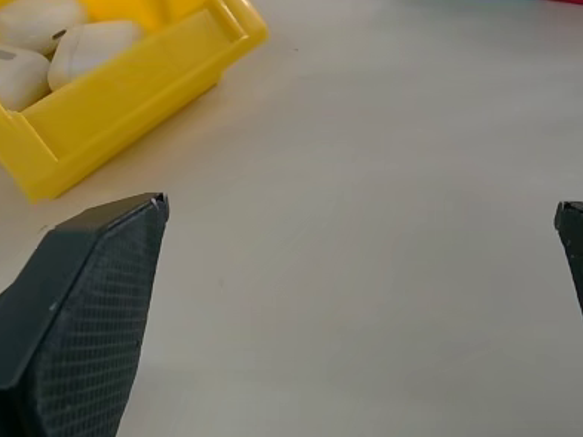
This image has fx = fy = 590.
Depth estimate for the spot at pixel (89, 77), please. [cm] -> 22.5
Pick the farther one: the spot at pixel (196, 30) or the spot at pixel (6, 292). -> spot at pixel (196, 30)
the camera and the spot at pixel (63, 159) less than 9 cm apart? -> no
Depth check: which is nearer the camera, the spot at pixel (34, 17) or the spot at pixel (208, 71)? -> spot at pixel (208, 71)
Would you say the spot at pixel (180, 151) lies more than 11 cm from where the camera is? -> yes
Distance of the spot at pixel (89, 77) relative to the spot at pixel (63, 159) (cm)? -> 3.4
